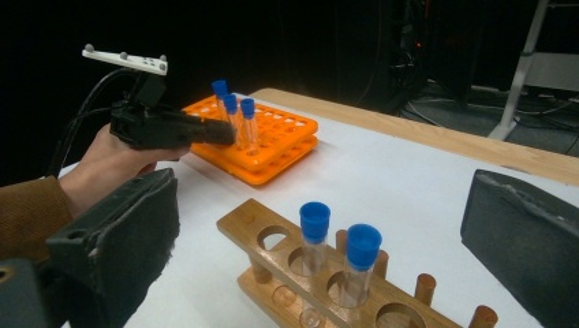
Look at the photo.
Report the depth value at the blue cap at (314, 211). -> 16.2 centimetres
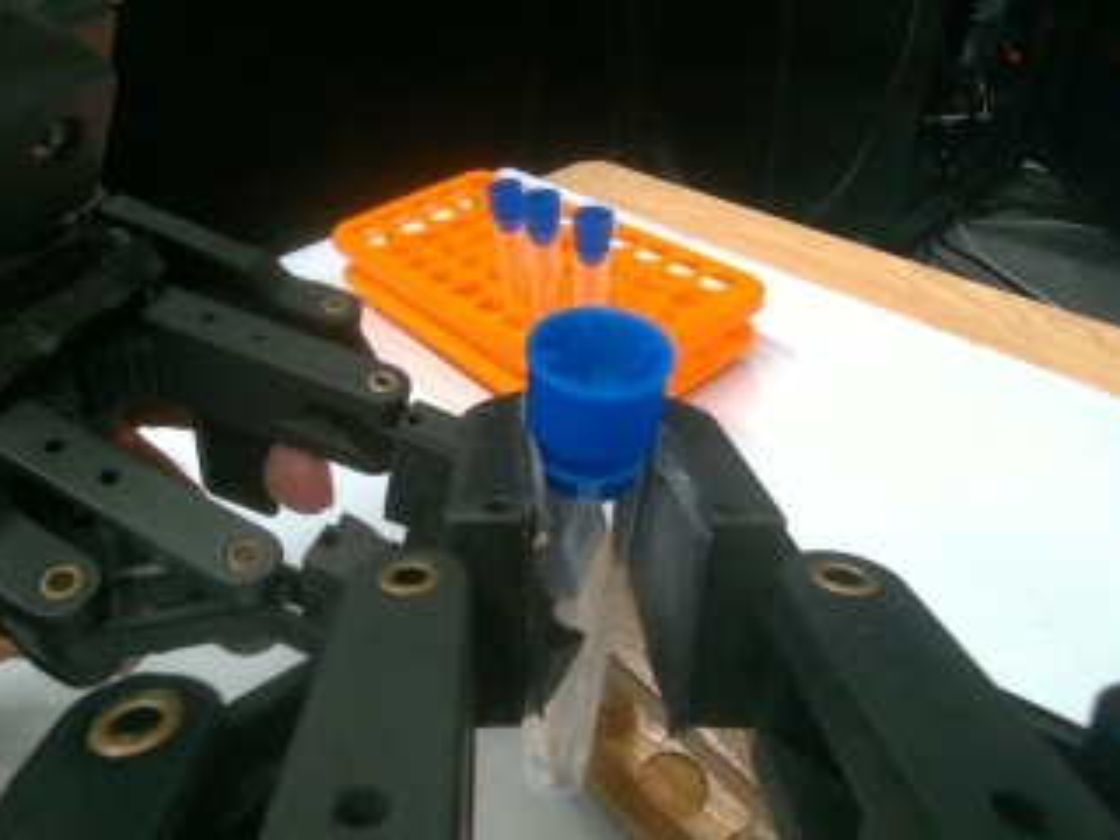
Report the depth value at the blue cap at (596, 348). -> 7.4 centimetres
